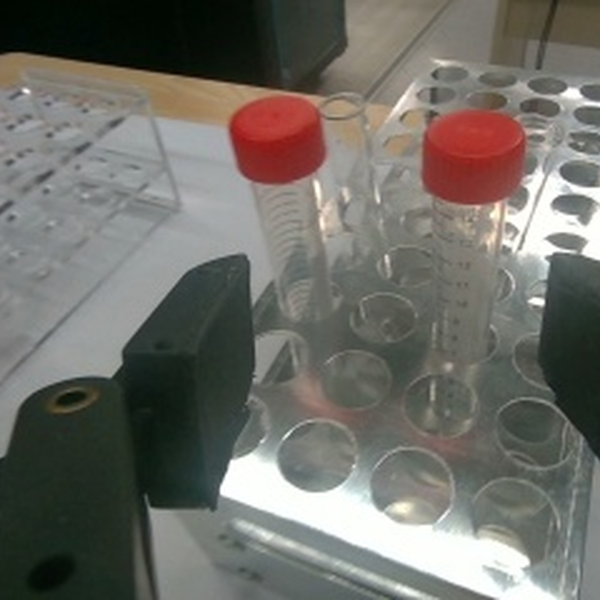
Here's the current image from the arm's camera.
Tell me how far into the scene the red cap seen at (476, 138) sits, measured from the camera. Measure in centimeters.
The distance from the camera to the red cap seen at (476, 138) is 10.9 cm.
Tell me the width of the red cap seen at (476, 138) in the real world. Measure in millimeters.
The span of the red cap seen at (476, 138) from edge to edge is 20 mm.
